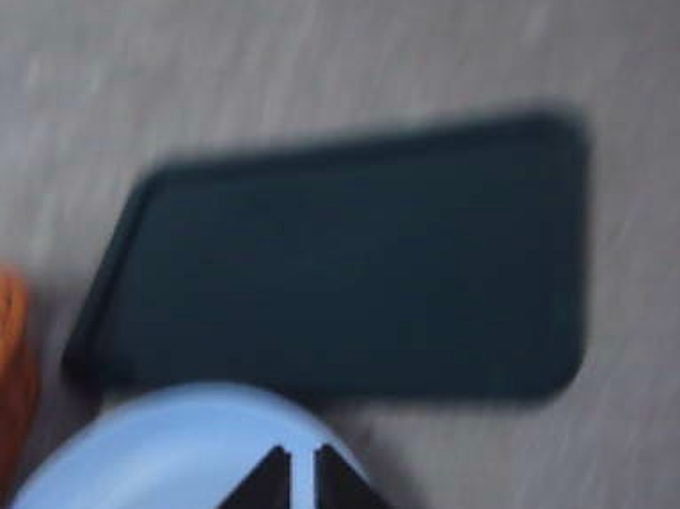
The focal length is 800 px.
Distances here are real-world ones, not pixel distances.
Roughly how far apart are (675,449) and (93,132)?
1.415 feet

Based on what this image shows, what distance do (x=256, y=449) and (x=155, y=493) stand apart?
0.058 m

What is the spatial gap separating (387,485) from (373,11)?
31.7 centimetres

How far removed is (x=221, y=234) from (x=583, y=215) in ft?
0.620

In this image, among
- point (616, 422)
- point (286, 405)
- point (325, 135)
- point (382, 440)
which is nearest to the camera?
point (616, 422)

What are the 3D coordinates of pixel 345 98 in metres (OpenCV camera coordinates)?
(0.003, -0.092, 0.477)

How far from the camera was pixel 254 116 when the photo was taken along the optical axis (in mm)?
502

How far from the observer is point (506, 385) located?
12.80 inches

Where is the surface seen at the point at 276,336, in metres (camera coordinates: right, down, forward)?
(-0.031, 0.039, 0.384)

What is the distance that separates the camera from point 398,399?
0.340 metres

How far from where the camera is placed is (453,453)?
1.058ft

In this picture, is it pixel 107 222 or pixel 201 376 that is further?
pixel 107 222

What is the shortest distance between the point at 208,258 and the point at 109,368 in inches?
3.08

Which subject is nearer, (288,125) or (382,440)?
(382,440)

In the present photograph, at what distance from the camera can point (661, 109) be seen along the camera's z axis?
0.387m

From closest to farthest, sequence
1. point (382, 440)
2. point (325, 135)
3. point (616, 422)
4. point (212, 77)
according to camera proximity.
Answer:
point (616, 422) → point (382, 440) → point (325, 135) → point (212, 77)

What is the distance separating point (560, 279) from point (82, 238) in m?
0.296

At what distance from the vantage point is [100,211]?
505 mm

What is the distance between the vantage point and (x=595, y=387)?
0.318m

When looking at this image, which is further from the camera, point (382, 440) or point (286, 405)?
point (286, 405)

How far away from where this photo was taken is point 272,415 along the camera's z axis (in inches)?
13.01

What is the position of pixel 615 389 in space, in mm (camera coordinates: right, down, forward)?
(106, 52, 315)

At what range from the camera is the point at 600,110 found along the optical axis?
1.312ft
